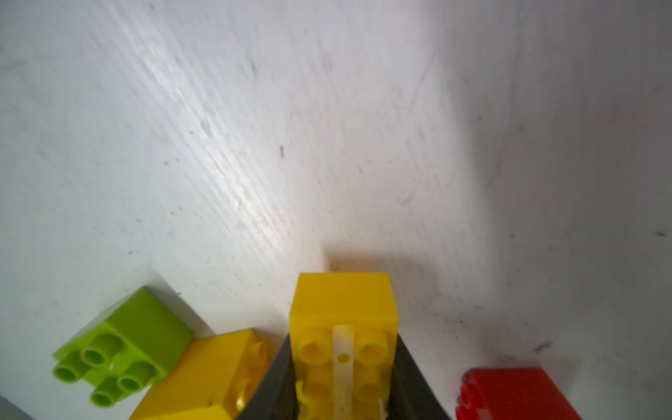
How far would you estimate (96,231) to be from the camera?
0.093 m

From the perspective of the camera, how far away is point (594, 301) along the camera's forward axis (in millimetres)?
107

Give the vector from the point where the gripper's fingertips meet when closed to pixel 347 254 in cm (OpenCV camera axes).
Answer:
(0.4, -3.2, 0.3)

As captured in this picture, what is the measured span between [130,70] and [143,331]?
90mm

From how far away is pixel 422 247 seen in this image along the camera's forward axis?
0.096 meters

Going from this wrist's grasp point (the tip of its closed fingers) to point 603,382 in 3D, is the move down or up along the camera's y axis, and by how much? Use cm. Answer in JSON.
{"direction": "down", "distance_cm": 3.8}

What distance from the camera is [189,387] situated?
0.090 metres

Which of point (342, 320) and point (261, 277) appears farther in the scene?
point (261, 277)

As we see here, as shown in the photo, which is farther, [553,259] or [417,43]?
[553,259]

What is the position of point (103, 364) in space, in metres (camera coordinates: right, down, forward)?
(-0.086, 0.053, 0.085)

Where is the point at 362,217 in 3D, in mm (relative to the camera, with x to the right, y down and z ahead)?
(9, 3, 92)

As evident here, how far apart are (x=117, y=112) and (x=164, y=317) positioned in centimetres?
7.9

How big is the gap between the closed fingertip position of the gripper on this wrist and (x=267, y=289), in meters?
0.036

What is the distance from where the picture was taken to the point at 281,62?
2.87 inches

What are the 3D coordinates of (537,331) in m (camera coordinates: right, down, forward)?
(0.095, 0.056, 0.113)

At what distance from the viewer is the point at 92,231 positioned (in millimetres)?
93

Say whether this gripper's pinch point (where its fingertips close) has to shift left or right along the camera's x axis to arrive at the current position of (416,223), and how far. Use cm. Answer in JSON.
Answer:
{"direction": "right", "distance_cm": 3.1}

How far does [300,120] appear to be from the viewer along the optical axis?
79 mm

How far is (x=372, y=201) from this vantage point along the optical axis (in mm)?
89

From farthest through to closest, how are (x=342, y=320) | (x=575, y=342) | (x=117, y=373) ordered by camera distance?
(x=575, y=342)
(x=117, y=373)
(x=342, y=320)

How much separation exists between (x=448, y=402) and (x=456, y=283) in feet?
0.249

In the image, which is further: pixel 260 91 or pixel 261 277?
pixel 261 277

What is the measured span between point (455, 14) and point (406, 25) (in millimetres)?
14

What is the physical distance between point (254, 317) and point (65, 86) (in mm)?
102

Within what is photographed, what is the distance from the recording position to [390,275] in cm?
10.1

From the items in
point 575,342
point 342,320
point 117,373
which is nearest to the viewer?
point 342,320
